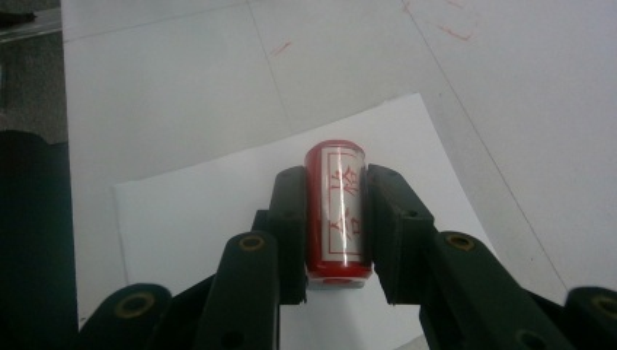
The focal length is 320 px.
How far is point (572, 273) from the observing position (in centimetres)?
13.8

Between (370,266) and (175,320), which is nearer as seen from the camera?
(175,320)

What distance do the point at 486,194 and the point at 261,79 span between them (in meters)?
0.128

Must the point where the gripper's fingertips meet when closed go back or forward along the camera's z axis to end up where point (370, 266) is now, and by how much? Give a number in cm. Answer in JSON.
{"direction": "back", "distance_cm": 2.6}

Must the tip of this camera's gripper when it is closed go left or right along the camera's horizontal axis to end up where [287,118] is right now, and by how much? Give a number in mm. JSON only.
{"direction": "left", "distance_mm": 19}

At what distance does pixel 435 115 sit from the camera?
16.6 cm

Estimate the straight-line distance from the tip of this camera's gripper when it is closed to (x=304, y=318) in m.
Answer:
0.054

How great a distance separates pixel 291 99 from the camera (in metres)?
0.168

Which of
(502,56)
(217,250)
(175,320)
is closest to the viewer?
(175,320)

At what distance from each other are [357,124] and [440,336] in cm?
10.6

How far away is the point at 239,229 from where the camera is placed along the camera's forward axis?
0.139 meters

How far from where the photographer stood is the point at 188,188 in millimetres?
146

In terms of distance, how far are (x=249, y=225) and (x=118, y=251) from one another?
0.189 ft

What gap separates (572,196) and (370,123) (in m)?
0.104

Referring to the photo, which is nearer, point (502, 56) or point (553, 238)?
point (553, 238)

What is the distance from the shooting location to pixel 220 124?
0.161 metres

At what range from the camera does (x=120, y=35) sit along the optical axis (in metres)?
0.179

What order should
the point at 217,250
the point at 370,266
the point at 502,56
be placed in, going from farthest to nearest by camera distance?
the point at 502,56
the point at 217,250
the point at 370,266

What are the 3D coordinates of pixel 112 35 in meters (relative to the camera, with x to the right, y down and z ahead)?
(-0.111, -0.079, 0.178)

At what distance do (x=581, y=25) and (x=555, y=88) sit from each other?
54mm

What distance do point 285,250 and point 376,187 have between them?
31 mm

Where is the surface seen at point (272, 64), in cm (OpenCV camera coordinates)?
(-1.9, -6.1, 17.5)

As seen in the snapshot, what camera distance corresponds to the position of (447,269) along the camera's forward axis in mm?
62

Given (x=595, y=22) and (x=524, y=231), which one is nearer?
(x=524, y=231)

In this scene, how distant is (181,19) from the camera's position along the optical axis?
185 millimetres

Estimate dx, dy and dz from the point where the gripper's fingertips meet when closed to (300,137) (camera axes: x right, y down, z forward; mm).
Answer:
(-12, -24, 42)

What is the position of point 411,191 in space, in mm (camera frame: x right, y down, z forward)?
(28, 5, 85)
